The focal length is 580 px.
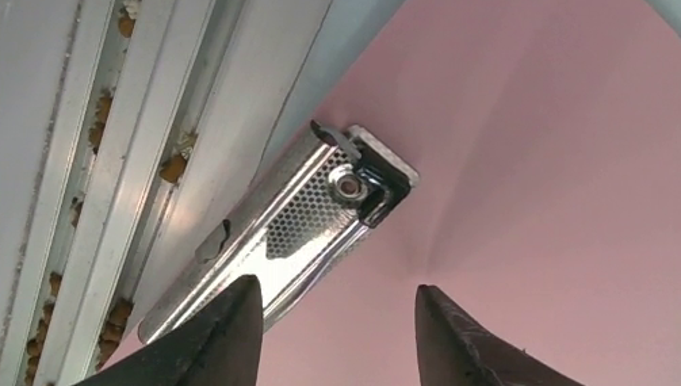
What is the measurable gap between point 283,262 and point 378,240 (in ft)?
0.09

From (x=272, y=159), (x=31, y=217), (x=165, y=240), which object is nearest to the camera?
(x=272, y=159)

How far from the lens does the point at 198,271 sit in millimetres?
163

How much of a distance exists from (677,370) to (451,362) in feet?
0.32

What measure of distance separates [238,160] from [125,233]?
56 mm

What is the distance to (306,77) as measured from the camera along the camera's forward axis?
0.14 m

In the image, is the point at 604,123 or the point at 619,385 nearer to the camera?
the point at 604,123

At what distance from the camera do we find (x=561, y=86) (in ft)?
0.43

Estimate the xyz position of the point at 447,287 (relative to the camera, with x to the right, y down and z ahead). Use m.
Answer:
(0.029, 0.026, 0.156)

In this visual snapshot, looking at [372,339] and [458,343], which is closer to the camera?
[458,343]

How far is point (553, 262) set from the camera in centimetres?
14.8

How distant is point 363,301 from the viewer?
0.16 m

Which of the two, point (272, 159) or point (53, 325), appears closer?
point (272, 159)

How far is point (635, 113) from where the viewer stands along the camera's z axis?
5.10 inches

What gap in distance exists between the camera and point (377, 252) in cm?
15.4

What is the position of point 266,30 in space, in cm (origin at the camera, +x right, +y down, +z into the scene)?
(-2.0, -4.2, 15.5)

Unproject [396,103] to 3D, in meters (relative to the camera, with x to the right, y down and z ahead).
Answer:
(0.013, -0.021, 0.139)

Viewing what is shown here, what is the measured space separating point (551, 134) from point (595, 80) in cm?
1.5

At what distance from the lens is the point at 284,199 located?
0.487ft

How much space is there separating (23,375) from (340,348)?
199 millimetres

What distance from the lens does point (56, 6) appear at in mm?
187

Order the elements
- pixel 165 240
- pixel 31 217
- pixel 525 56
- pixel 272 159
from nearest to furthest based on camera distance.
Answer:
pixel 525 56, pixel 272 159, pixel 165 240, pixel 31 217

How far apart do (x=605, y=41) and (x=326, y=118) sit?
0.210 ft
